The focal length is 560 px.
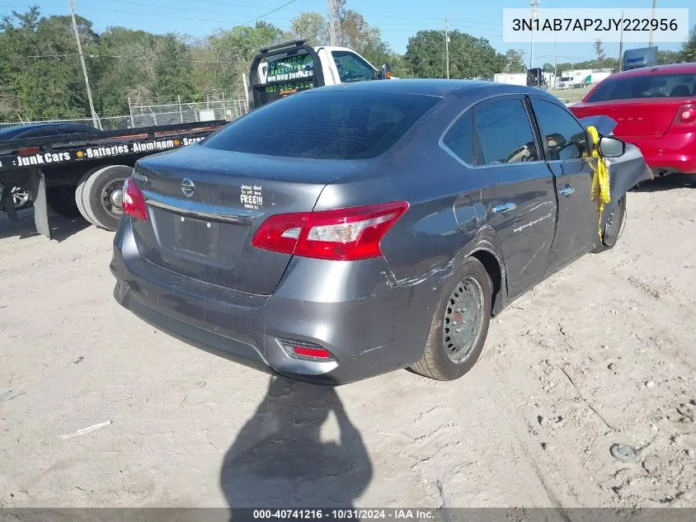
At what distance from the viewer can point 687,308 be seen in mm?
4170

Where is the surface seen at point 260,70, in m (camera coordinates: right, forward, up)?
(-1.64, 10.40, 3.55)

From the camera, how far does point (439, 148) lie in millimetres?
2963

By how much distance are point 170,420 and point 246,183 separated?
4.51ft

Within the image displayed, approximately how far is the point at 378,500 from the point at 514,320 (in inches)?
85.4

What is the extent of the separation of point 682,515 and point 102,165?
7.20 m

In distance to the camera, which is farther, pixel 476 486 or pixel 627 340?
pixel 627 340

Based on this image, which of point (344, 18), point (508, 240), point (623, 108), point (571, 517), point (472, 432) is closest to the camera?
point (571, 517)

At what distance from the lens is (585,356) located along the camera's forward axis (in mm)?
3556

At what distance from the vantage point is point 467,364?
3303 millimetres

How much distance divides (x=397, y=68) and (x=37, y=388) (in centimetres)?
5740

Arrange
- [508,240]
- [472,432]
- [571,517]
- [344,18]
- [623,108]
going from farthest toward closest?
[344,18] > [623,108] > [508,240] > [472,432] > [571,517]

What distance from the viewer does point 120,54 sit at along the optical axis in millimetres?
45985

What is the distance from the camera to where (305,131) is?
3.13 m

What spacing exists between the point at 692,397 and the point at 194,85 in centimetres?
5062

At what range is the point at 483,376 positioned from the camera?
132 inches

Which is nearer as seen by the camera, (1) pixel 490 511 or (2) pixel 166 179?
(1) pixel 490 511

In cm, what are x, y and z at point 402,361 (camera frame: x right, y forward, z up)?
(27, 276, -50)

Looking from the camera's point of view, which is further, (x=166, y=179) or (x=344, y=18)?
(x=344, y=18)

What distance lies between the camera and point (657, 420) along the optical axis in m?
2.85

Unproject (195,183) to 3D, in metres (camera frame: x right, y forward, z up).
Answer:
(-0.75, 2.73, 0.38)

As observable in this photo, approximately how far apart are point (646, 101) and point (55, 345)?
24.0 feet

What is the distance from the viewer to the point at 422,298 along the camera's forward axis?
8.91 feet
